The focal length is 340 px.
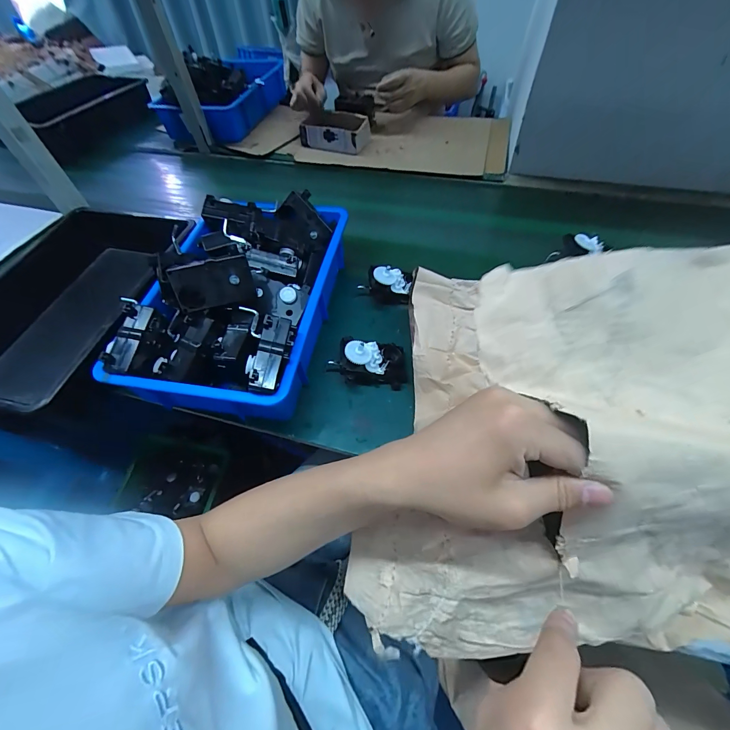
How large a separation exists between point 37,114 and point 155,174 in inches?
22.04

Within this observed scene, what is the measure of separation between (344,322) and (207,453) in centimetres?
67.3

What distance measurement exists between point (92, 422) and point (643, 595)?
4.231 feet

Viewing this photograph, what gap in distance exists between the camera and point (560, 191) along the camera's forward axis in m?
0.806

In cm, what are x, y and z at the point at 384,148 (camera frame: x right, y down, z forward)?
(5.6, -62.8, 100.0)

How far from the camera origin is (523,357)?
0.260m

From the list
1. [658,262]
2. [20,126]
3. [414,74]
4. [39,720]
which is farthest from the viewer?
[414,74]

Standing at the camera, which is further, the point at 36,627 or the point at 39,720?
the point at 36,627

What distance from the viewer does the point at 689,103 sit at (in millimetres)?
733

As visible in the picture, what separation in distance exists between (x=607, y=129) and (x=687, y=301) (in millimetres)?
847

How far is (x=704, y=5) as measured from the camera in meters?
0.621

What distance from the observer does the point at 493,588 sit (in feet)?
0.860

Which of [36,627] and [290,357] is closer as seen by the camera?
[36,627]

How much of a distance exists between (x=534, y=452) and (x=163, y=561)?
299 millimetres

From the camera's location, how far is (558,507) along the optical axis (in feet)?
0.684

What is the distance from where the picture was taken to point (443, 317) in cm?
49.3

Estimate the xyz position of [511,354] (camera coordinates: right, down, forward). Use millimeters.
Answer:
(112, -8, 261)

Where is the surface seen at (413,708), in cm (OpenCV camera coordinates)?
(5.6, 39.9, 40.0)

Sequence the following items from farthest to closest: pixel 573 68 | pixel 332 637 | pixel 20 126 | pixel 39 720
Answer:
pixel 573 68 > pixel 20 126 > pixel 332 637 > pixel 39 720

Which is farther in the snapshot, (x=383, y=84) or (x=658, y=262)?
(x=383, y=84)

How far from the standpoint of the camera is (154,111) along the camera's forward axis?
1.181m

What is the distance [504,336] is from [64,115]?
1.647 meters

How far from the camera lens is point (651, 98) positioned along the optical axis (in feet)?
2.475
